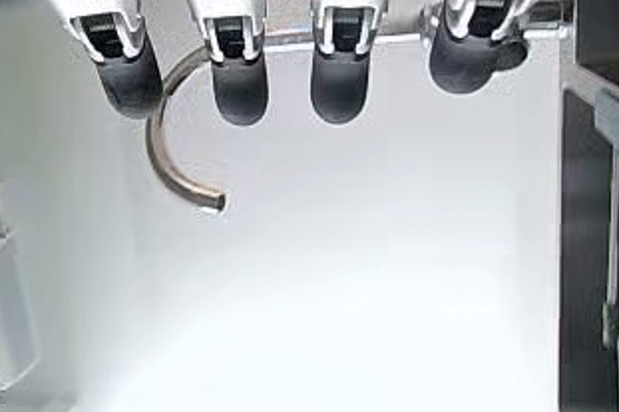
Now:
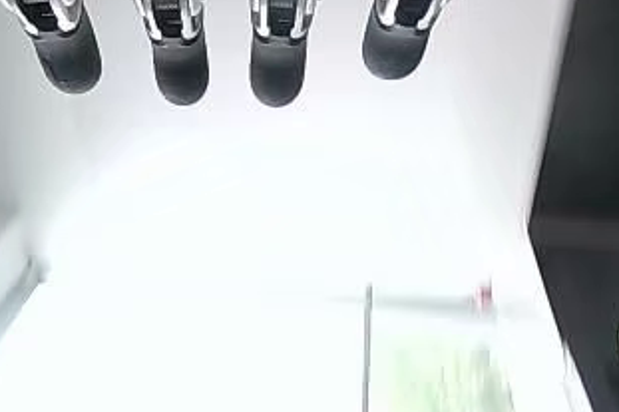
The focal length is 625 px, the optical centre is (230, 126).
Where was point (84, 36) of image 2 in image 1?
moved
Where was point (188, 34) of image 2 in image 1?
moved
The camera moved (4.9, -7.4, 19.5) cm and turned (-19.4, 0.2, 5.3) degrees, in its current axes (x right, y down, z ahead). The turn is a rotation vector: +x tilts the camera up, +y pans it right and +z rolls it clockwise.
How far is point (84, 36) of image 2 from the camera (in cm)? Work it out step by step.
Same point in image 1: it moved, so can't triangulate
Estimated depth ≈ 14.7 cm
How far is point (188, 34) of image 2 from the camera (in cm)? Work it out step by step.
Same point in image 1: it moved, so can't triangulate
Estimated depth ≈ 14.6 cm
